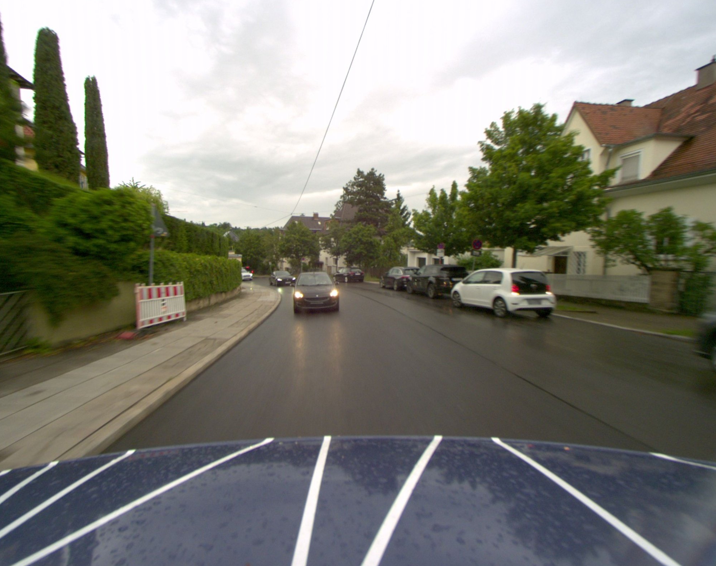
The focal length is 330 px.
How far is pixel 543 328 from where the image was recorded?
9.61m

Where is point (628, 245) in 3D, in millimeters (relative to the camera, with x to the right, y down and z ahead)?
(9139, -1291, 12073)

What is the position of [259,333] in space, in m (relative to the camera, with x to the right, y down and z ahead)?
(-2.71, 1.35, 8.74)

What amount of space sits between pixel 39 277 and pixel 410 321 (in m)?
8.64

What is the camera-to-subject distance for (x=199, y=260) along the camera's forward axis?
11.4m

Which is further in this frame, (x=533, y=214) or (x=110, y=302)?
(x=533, y=214)

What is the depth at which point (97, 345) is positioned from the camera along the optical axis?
6268 mm

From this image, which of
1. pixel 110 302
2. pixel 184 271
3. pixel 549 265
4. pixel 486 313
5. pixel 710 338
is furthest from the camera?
pixel 549 265

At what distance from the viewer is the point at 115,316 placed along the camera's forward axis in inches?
274

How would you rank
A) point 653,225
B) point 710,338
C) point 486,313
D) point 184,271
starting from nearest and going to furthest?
point 710,338
point 184,271
point 486,313
point 653,225

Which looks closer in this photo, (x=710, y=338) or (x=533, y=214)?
(x=710, y=338)

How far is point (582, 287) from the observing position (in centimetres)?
1574

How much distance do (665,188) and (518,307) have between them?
33.4ft

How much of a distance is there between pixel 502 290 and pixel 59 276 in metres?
10.7

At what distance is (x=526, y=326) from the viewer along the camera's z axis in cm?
979

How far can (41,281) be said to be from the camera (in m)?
4.82

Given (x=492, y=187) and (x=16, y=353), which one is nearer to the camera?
(x=16, y=353)

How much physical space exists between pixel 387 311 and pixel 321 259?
46666 millimetres

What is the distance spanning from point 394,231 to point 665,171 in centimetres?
2737

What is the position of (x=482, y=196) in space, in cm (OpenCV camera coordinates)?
(502, -357, 1394)

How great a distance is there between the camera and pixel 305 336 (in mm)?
8276

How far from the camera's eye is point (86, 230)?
5.70 metres

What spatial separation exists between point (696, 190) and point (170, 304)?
62.7ft
